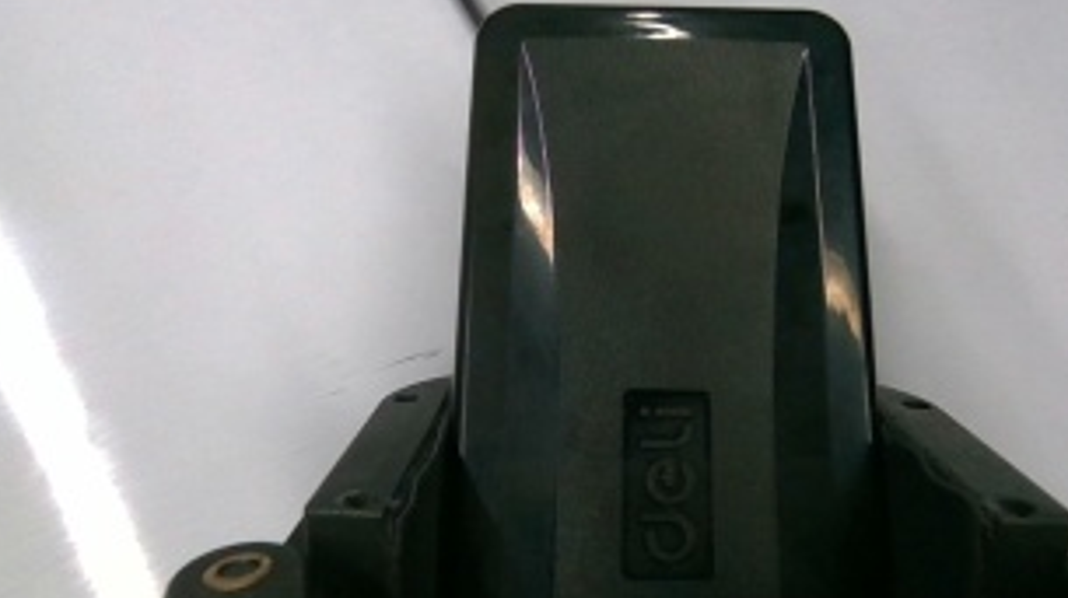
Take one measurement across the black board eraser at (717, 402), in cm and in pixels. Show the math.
True size ≈ 4.2 cm
Edges: (456, 402), (870, 402)
Apparent size = 870 - 456 = 414 px
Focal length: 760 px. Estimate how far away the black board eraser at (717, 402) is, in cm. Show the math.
Depth = focal length · true size / apparent size = 760 · 4.2 / 414 = 7.7 cm
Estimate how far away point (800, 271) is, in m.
0.08
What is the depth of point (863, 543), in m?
0.07
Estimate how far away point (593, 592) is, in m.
0.07
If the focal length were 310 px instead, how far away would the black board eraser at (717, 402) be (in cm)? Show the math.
Depth = focal length · true size / apparent size = 310 · 4.2 / 414 = 3.1 cm
